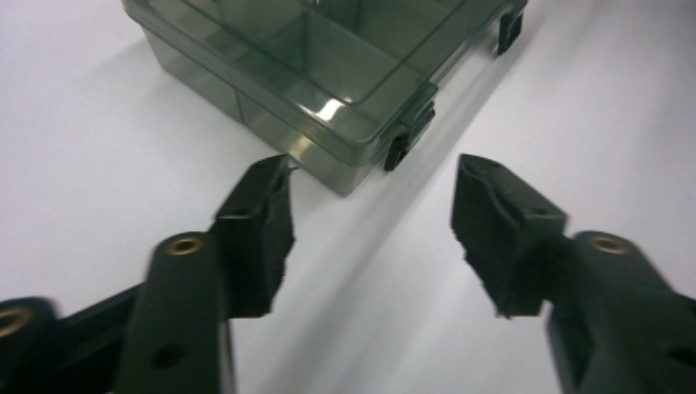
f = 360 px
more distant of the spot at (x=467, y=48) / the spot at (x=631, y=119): The spot at (x=631, y=119).
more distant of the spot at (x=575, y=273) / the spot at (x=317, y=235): The spot at (x=317, y=235).
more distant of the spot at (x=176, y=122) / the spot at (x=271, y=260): The spot at (x=176, y=122).
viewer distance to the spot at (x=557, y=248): 76 mm.
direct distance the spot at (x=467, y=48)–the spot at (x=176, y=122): 147 mm.
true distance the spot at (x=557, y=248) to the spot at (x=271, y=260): 64 mm.
